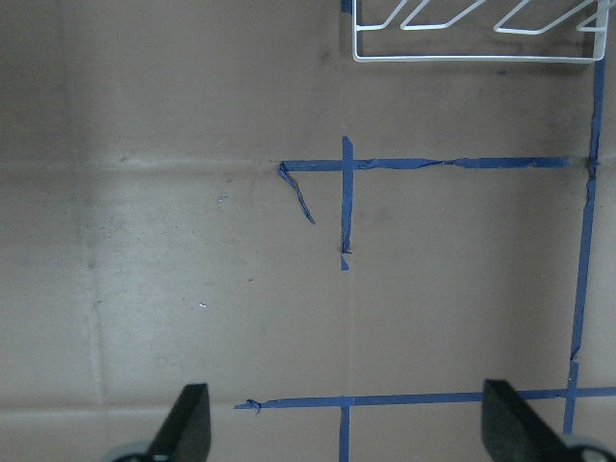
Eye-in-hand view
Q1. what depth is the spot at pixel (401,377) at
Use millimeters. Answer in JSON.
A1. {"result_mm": 461}

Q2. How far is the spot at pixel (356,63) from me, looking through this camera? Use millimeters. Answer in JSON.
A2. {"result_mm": 410}

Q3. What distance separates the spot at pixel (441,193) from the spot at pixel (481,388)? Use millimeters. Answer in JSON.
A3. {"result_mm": 210}

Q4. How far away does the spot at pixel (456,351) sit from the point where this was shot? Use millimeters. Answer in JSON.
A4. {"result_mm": 459}

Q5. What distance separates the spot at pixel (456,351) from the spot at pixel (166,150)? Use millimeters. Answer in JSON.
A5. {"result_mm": 349}

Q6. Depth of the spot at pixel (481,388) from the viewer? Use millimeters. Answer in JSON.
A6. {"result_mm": 467}

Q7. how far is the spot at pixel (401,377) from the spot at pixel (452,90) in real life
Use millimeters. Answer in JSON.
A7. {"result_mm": 288}

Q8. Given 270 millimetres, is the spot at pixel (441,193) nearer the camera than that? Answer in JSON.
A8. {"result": false}

